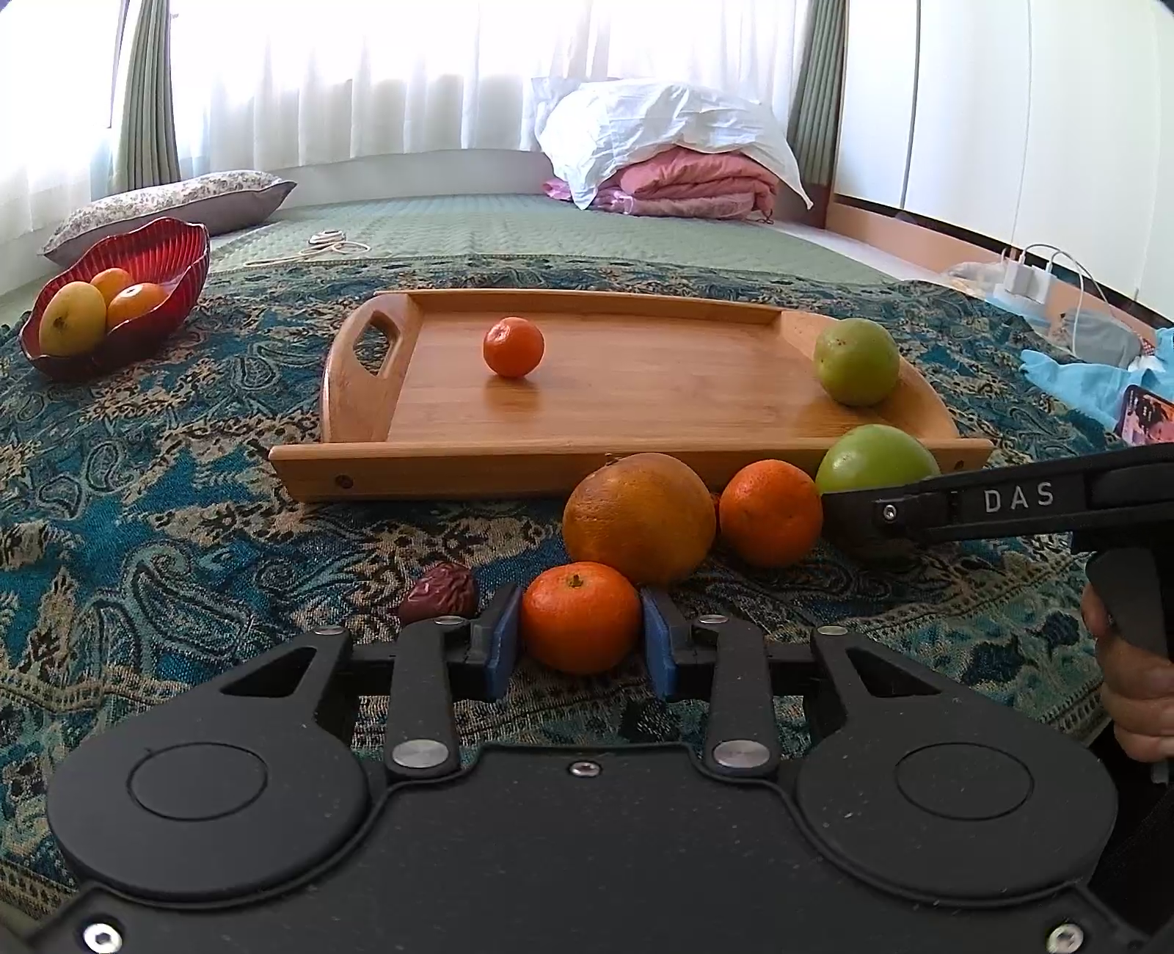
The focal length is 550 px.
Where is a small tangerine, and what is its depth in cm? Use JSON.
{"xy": [514, 346], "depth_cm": 29.9}
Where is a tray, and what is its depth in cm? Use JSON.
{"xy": [514, 470], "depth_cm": 21.6}
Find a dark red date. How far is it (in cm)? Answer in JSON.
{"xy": [441, 593], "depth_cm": 15.4}
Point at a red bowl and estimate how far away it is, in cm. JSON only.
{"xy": [158, 246], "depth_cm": 41.5}
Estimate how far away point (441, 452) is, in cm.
20.8
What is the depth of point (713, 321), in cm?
46.0
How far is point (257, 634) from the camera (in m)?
0.15
